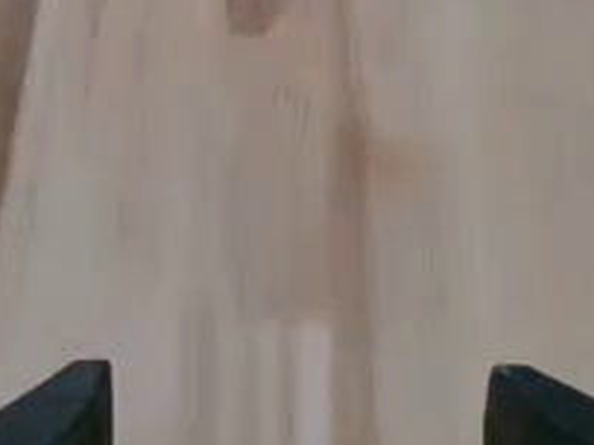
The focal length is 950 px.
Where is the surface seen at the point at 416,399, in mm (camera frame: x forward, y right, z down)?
(244, 30, 45)

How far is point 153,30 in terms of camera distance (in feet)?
0.94

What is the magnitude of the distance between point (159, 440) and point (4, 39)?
0.417ft

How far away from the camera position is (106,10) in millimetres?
285

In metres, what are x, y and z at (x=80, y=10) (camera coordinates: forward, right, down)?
(0.283, -0.066, -0.064)

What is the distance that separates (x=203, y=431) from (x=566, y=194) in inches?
5.14

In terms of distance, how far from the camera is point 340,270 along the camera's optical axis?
25.8 centimetres

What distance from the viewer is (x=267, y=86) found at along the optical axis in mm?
283

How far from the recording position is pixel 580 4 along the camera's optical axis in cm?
32.7

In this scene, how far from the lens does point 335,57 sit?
0.29 m

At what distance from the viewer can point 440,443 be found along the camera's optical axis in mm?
239

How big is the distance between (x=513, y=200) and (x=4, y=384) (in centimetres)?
15.2

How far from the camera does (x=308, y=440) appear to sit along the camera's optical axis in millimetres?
233

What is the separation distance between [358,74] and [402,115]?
19 mm

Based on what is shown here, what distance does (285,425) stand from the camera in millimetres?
234

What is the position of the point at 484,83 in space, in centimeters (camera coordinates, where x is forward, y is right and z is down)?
(30.1, 5.7, -4.3)

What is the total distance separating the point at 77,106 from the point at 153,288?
0.06m
